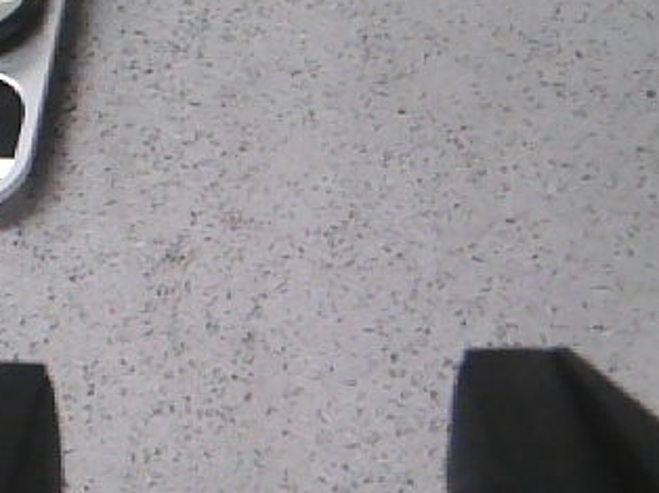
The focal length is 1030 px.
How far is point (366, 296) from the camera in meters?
0.315

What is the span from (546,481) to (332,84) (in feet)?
0.901

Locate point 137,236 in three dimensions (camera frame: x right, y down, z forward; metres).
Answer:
(-0.060, -0.003, 0.320)

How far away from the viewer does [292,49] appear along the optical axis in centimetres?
36.4

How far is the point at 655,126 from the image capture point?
35.4 centimetres

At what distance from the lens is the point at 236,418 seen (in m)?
0.293

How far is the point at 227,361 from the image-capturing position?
0.301 m

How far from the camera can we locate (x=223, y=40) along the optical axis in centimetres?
36.4

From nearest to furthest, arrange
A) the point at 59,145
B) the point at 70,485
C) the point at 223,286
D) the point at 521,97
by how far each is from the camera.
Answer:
the point at 70,485
the point at 223,286
the point at 59,145
the point at 521,97

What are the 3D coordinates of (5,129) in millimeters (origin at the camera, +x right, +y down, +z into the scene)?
(-101, -36, 312)

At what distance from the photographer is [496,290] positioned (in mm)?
319

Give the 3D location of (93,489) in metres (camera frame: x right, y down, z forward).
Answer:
(-0.063, 0.065, 0.280)

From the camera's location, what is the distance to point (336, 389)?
29.9 centimetres

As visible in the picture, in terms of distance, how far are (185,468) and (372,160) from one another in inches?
4.62

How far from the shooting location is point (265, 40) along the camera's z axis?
365mm

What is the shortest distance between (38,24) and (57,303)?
97 millimetres

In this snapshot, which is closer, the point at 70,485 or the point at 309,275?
the point at 70,485

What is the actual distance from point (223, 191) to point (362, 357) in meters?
0.071

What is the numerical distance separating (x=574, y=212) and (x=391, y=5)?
10.4 cm

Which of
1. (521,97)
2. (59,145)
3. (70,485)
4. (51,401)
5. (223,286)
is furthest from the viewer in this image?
(521,97)

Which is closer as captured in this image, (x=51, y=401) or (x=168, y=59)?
(x=51, y=401)

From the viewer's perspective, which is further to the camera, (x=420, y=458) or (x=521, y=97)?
(x=521, y=97)

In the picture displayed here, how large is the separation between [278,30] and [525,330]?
0.138 metres
